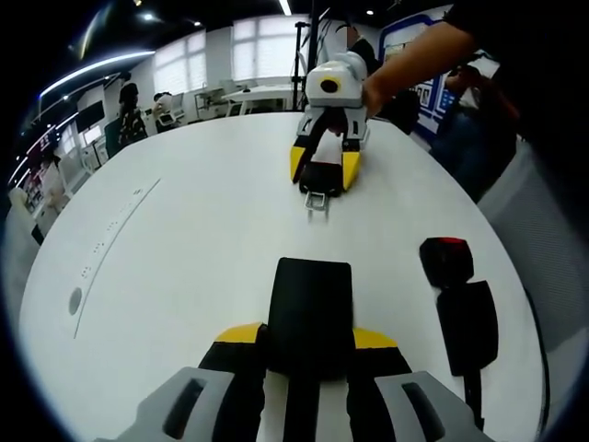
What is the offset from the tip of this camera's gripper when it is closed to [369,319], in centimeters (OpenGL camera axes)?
(4.5, -0.3, -1.5)

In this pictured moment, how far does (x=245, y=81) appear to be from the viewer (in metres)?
2.677

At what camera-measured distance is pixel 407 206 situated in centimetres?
22.5

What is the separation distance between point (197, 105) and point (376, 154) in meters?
4.110

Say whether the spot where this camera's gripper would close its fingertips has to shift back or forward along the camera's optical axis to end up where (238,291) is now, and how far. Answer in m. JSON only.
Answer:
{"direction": "forward", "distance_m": 0.029}

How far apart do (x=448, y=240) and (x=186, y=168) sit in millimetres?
395

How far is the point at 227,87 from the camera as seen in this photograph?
1.566 m

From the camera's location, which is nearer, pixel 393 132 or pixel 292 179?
pixel 292 179

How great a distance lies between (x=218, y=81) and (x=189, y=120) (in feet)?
3.194

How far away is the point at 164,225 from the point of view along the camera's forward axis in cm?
19.4

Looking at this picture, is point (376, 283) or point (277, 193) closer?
point (376, 283)

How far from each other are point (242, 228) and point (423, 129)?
2.352 m

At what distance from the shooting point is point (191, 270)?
0.155m

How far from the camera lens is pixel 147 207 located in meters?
0.218

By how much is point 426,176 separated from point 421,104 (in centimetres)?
226.4

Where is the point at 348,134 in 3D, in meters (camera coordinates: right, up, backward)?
(0.058, 0.134, -0.228)

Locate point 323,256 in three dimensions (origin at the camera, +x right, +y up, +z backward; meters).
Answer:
(0.017, -0.017, -0.170)

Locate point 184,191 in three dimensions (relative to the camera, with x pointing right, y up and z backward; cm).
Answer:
(-17.4, 6.6, -24.0)

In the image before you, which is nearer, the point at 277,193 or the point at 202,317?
the point at 202,317

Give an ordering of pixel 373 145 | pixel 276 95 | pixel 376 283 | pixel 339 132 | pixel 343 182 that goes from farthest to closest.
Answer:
pixel 276 95 > pixel 373 145 > pixel 339 132 > pixel 343 182 > pixel 376 283

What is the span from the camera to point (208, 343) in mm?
114

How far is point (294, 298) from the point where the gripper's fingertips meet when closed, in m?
0.028

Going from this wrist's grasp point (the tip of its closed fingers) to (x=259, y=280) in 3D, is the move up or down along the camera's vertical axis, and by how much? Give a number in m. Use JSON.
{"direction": "up", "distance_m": 0.023}

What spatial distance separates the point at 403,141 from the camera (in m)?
0.420

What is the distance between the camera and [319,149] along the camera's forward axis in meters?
0.331

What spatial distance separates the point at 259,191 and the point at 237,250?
0.092m

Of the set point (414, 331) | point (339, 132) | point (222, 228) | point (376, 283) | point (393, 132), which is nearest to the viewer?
point (414, 331)
